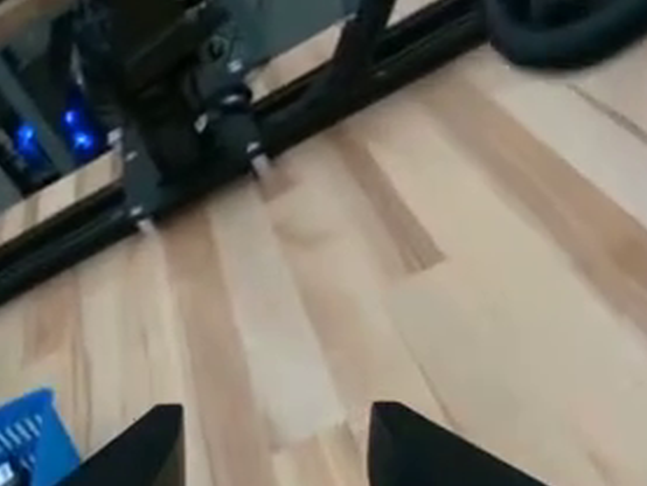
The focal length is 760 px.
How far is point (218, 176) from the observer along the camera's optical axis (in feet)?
2.039

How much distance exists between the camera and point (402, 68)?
0.631m

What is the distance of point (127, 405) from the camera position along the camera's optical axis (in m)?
0.466

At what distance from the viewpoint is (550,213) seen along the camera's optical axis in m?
0.450

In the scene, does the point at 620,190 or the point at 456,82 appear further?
the point at 456,82

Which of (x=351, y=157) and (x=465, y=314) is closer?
(x=465, y=314)

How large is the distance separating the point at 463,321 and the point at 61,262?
37.7cm

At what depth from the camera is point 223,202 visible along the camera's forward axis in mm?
614

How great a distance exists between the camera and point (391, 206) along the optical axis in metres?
0.515

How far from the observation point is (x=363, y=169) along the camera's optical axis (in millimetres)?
565

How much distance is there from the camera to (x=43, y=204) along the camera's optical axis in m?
0.766

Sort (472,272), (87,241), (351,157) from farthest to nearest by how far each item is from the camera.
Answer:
(87,241) > (351,157) > (472,272)

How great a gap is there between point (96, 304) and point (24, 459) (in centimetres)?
16.4

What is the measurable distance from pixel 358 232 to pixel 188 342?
134 millimetres

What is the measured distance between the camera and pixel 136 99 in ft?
1.910

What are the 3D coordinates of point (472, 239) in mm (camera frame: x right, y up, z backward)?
(85, 1, -459)

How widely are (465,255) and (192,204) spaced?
266 millimetres

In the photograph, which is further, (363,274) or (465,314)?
(363,274)

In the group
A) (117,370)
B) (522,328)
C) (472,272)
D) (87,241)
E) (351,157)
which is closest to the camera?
(522,328)

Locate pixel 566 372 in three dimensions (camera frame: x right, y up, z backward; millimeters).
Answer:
(110, -60, -362)

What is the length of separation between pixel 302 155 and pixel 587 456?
355 mm

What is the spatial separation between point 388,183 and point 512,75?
0.126 meters

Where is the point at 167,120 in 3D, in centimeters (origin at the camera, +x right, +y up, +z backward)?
(-12.7, 9.8, -60.8)
